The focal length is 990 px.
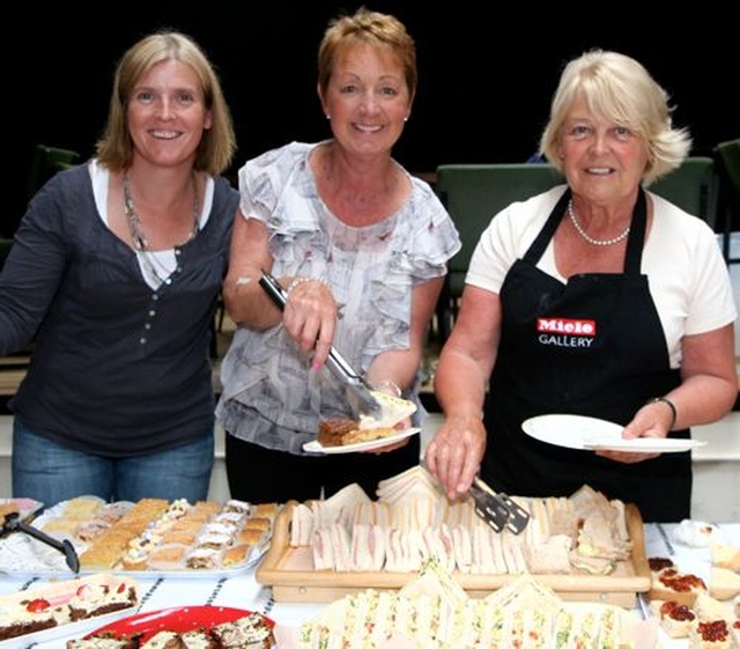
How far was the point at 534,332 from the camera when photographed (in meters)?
2.21

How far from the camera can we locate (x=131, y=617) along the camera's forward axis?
172cm

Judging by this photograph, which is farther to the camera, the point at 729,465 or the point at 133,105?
the point at 729,465

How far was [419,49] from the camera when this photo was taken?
9.94 metres

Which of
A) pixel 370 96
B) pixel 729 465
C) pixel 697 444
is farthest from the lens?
pixel 729 465

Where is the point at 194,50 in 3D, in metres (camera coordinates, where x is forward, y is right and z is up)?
(2.41, -0.43, 0.67)

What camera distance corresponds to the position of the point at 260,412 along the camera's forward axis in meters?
2.39

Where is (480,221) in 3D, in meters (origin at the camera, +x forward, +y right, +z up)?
(5.10, 0.57, 0.53)

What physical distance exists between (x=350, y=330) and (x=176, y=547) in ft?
2.21

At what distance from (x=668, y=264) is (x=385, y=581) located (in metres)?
0.93

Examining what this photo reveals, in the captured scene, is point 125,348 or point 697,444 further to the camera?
point 125,348

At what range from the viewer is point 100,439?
2402 millimetres

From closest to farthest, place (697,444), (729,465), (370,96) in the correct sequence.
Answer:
1. (697,444)
2. (370,96)
3. (729,465)

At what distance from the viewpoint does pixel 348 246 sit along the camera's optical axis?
2332 millimetres

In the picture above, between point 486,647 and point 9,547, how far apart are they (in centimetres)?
101

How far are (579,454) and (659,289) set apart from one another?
0.43m

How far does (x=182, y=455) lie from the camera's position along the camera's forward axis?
246cm

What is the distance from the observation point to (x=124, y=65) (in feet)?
7.79

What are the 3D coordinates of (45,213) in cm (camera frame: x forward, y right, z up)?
(233, -77, 26)

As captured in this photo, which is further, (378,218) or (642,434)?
(378,218)

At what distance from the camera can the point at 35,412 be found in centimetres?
243

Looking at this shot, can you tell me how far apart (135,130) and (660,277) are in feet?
4.12

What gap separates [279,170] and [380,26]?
0.42m
